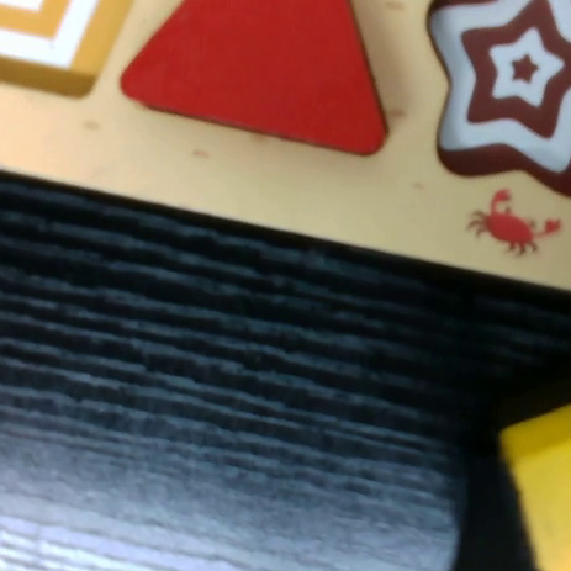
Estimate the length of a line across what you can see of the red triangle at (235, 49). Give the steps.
Physical span ≈ 2.9 cm
Opposite edges: (156, 33), (372, 79)
Apparent span = √((372 - 156)² + (79 - 33)²) = 221 px
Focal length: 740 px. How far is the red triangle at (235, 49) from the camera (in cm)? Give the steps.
Distance = focal length × physical span / apparent span = 740 × 2.9 / 221 = 9.7 cm
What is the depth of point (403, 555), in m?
0.125
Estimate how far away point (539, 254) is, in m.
0.107
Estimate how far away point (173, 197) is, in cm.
10.9
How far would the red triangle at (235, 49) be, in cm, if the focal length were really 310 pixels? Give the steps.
Distance = focal length × physical span / apparent span = 310 × 2.9 / 221 = 4.1 cm
